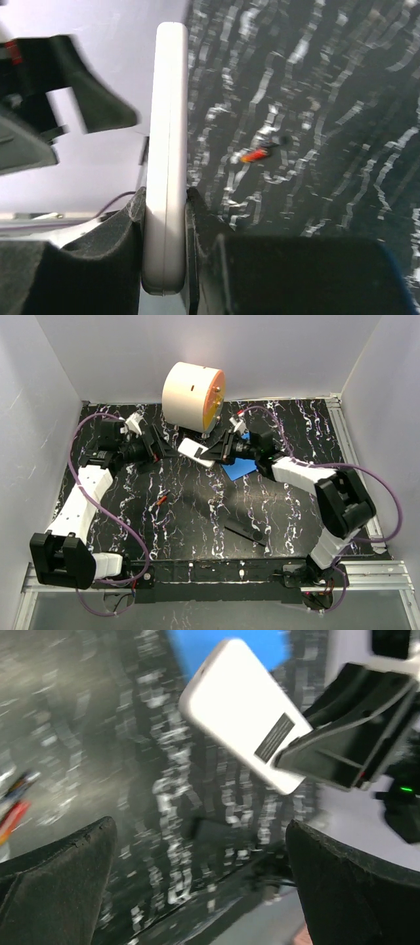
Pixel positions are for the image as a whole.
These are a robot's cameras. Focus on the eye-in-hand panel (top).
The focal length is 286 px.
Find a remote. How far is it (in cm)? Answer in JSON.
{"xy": [166, 131], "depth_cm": 12.4}
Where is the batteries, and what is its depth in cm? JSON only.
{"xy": [254, 153], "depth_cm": 36.3}
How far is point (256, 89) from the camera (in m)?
0.377
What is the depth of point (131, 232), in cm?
9.3
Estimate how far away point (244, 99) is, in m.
0.400
